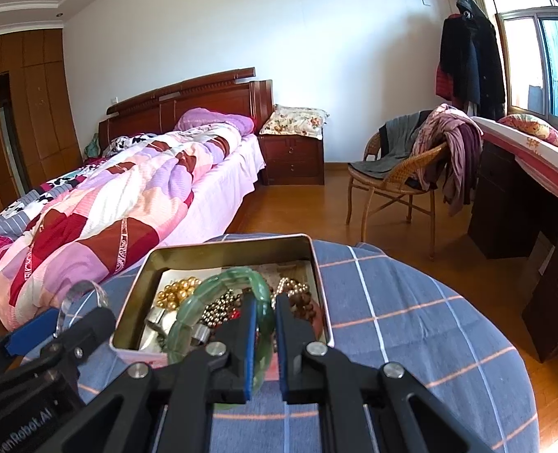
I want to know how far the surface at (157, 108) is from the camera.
83.7 inches
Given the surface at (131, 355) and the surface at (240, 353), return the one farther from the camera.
the surface at (131, 355)
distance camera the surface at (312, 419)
6.1 inches
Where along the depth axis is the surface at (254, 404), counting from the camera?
6.7 inches
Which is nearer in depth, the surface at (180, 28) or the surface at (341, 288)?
the surface at (341, 288)
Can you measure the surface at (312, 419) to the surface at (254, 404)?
2.0 inches
